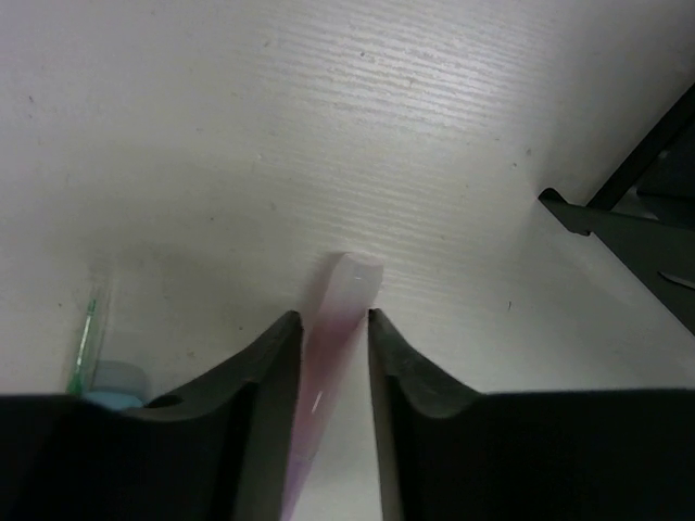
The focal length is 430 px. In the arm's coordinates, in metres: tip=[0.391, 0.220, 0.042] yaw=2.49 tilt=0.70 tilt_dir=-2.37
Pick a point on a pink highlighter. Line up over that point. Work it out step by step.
Pink highlighter: pixel (345, 284)
Where the gripper would land: (332, 310)
Error right in the picture: about 0.006 m
Error up in the picture: about 0.009 m
Picture right, in the arm's axes = (cos(yaw), sin(yaw)) = (cos(2.49), sin(2.49)) = (-0.795, 0.606)
Picture up, in the arm's axes = (-sin(yaw), cos(yaw)) = (-0.606, -0.795)
Move = error right * picture right + error up * picture up = 0.006 * (-0.795, 0.606) + 0.009 * (-0.606, -0.795) = (-0.010, -0.004) m
Target = tip + move = (0.391, 0.220) + (-0.010, -0.004) = (0.381, 0.216) m
Length of the move = sqrt((-0.010)^2 + (-0.004)^2) = 0.011 m
Lined up before moving (within 0.02 m)? 0.011 < 0.02, so yes
